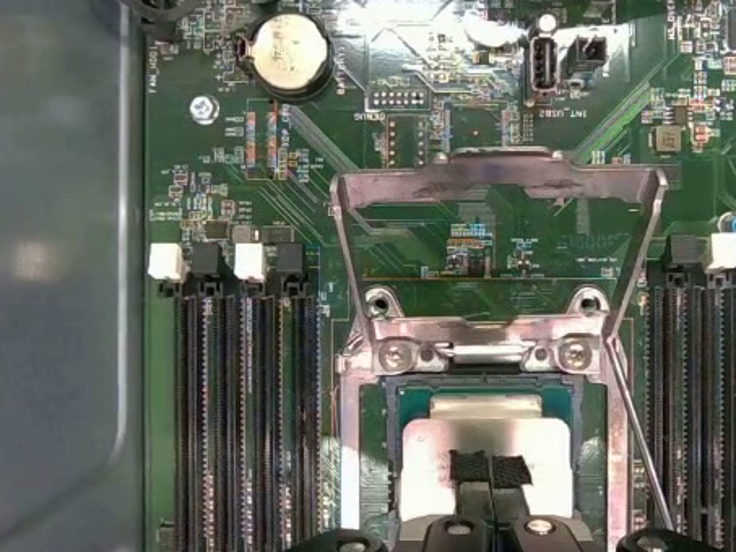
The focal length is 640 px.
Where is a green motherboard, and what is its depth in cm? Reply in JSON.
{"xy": [423, 52], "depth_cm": 17.5}
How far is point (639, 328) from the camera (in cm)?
17.4
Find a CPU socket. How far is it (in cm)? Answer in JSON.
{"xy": [486, 353], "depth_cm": 16.5}
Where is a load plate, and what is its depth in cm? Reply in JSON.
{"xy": [486, 171], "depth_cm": 17.3}
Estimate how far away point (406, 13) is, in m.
0.175
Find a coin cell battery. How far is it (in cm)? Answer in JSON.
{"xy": [293, 56], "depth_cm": 16.8}
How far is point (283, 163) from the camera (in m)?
0.174
